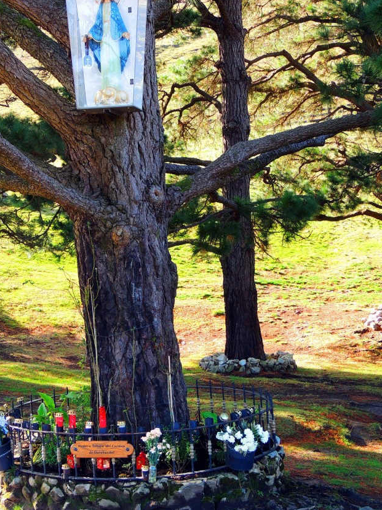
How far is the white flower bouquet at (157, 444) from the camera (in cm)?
481.6
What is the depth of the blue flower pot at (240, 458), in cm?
492.2
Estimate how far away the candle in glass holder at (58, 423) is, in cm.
523.4
